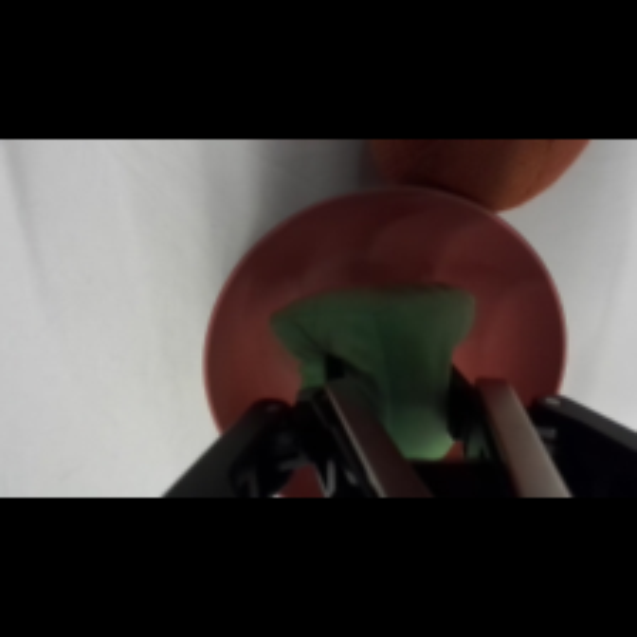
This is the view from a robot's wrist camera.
Which has the larger distance to the camera, the spot at column 152, row 410 or the spot at column 410, row 157? Answer in a sentence.
Answer: I'd go with the spot at column 152, row 410.
How do the spot at column 547, row 203 and the spot at column 132, row 442 compare, which is closer to the camera? Answer in a sentence.
Answer: The spot at column 547, row 203 is nearer the lens.
Measure the straight-line distance from the spot at column 410, row 157 to the spot at column 194, row 243. Answer in a sentence.
Answer: It's about 0.129 m.
Is distance camera to the spot at column 177, row 325 smaller than 0.4 m?
Answer: Yep.
